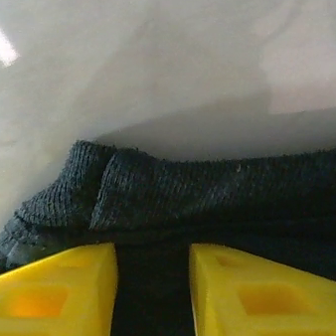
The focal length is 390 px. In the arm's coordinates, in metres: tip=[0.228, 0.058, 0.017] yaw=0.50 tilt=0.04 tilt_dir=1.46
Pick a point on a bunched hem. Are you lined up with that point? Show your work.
Bunched hem: at (253, 183)
Going straight down, the gripper lands at: (151, 261)
Offset right in the picture ≈ 0.021 m
Offset up in the picture ≈ 0.024 m
Picture right, in the arm's axes = (cos(yaw), sin(yaw)) = (cos(0.50), sin(0.50)) = (0.878, 0.479)
Picture up, in the arm's axes = (-sin(yaw), cos(yaw)) = (-0.479, 0.878)
Move = offset right × picture right + offset up × picture up = 0.021 × (0.878, 0.479) + 0.024 × (-0.479, 0.878) = (0.007, 0.031) m
Target = tip + move = (0.228, 0.058) + (0.007, 0.031) = (0.235, 0.089) m
Distance to move = √(0.007² + 0.031²) = 0.032 m
Lined up (within 0.02 m)? 0.032 ≥ 0.02, so no
